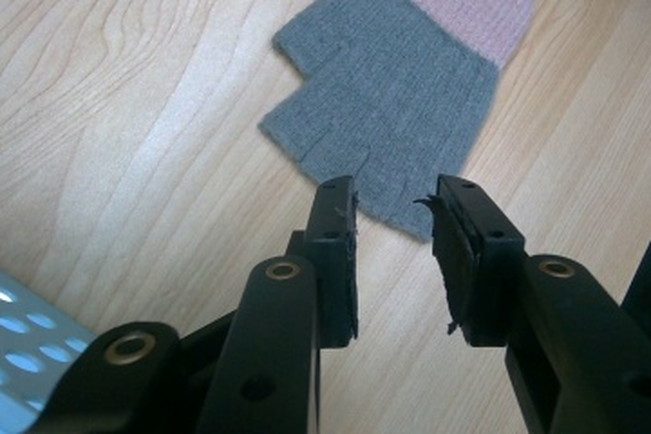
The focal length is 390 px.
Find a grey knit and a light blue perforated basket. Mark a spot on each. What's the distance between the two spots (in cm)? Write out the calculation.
Grey knit: at (380, 122), depth ≈ 18.7 cm
Light blue perforated basket: at (37, 339), depth ≈ 11.8 cm
Difference across the image ≈ 13.4 cm
Depth difference = 18.7 - 11.8 = 6.9 cm
Straight-line distance = √(difference across the image² + depth difference²) = √(13.4² + 6.9²) = 15.1 cm
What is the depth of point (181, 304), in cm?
16.2
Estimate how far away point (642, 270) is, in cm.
22.6
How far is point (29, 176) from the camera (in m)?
0.16
